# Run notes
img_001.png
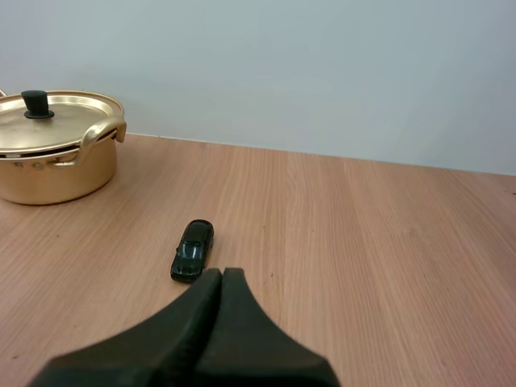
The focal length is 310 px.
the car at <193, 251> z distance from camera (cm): 27.6
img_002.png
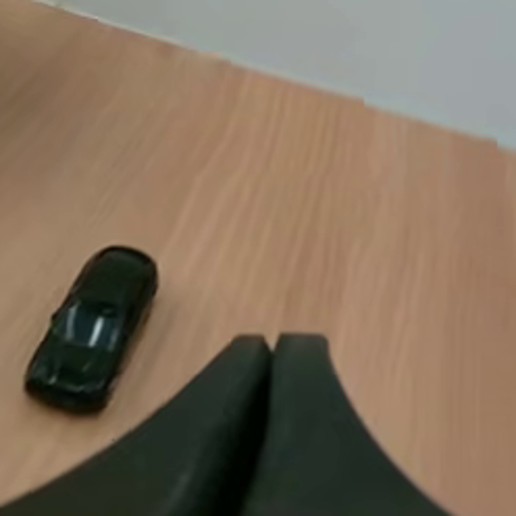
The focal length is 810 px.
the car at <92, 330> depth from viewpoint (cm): 27.1
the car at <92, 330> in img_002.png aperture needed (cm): 2.8
